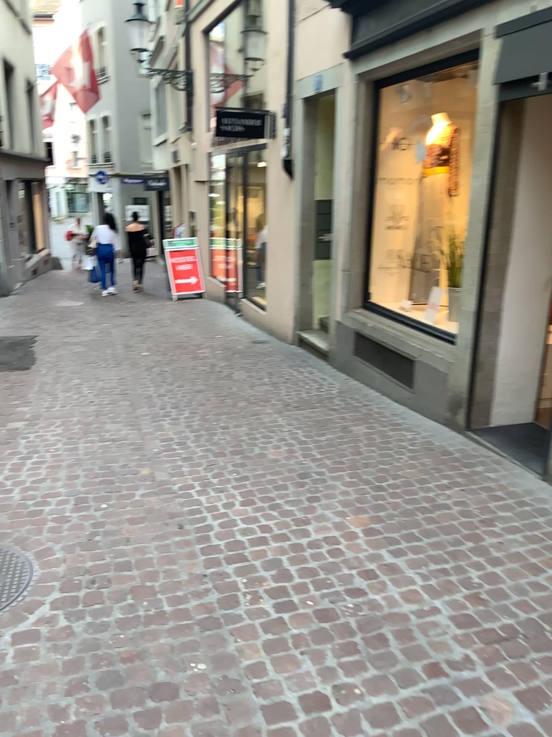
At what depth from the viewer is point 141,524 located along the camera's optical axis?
3137 millimetres

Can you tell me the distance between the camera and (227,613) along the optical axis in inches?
95.4

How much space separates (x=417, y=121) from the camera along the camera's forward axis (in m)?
4.83

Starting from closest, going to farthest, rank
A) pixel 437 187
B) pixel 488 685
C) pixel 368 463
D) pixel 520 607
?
pixel 488 685 < pixel 520 607 < pixel 368 463 < pixel 437 187

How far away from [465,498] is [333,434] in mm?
1248

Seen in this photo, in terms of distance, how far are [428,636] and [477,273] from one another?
2.48 meters

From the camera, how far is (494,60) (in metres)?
3.62

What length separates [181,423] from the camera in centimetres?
466

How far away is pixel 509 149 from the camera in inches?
151

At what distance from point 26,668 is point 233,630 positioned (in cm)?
73

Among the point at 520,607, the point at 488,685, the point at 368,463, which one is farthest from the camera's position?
the point at 368,463

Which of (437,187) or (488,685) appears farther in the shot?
(437,187)

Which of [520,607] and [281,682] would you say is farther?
[520,607]

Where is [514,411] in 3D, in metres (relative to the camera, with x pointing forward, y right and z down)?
(4.32, 1.70, 0.36)

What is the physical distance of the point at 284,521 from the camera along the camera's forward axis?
3.15m

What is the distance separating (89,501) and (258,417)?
66.5 inches

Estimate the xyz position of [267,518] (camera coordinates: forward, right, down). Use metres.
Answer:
(3.19, -0.04, 0.82)

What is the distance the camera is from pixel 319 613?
241 centimetres

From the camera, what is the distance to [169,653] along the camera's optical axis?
2199mm

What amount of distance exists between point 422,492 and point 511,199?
76.7 inches

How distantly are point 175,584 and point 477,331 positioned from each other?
2.59m

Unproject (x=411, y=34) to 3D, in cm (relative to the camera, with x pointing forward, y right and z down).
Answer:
(436, 97, -232)
